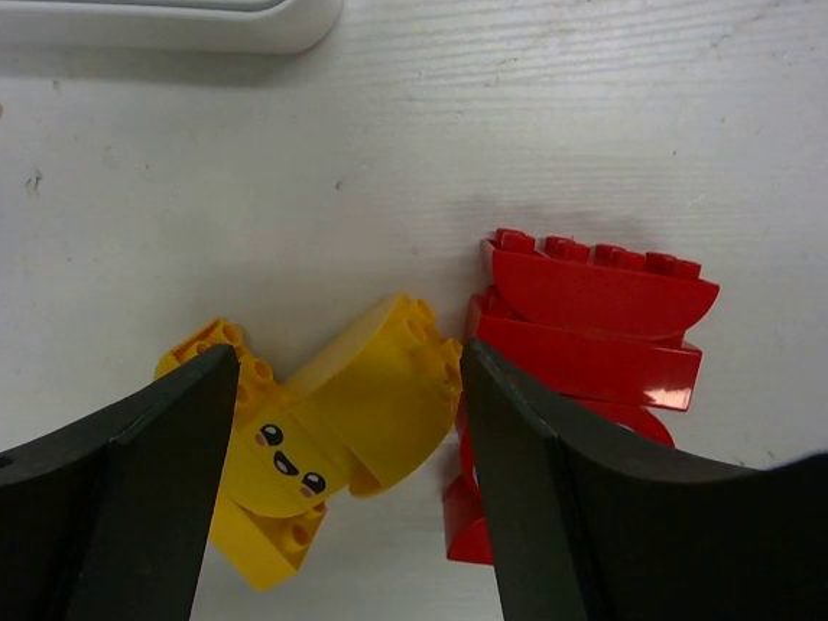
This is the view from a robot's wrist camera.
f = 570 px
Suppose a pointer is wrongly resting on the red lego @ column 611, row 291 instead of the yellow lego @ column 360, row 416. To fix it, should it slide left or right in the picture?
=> Left
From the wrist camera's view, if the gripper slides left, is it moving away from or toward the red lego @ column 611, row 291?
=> Away from
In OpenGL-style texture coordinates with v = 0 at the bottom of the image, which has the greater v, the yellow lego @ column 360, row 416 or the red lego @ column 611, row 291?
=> The red lego
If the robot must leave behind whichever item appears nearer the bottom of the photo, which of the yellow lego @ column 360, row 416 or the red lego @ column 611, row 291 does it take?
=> The red lego
